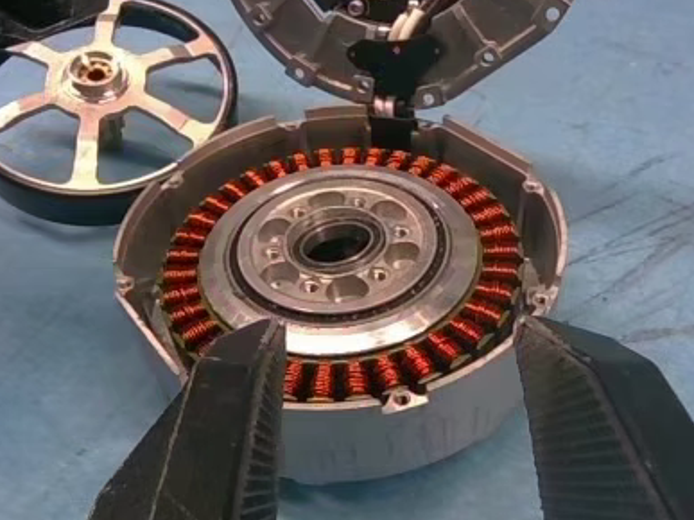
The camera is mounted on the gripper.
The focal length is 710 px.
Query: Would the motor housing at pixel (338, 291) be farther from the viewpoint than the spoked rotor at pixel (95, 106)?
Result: nope
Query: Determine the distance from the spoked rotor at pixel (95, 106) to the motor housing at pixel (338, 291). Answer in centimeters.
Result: 11.9 centimeters
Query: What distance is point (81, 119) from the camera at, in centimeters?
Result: 21.5 centimeters
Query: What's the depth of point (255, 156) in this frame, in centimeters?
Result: 18.0 centimeters
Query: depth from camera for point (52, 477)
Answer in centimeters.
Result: 14.9 centimeters
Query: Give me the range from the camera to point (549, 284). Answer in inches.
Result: 5.4 inches
